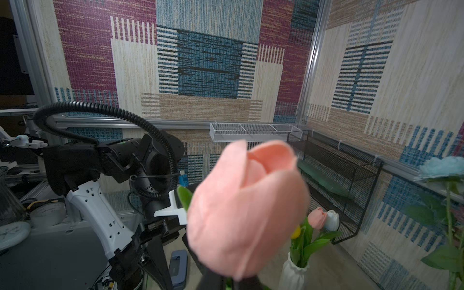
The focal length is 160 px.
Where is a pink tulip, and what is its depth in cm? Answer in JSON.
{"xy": [316, 218], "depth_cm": 35.3}
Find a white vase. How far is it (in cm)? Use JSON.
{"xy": [293, 277], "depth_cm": 40.2}
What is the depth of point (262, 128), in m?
0.809
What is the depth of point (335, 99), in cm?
69.4
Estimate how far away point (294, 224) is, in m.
0.078
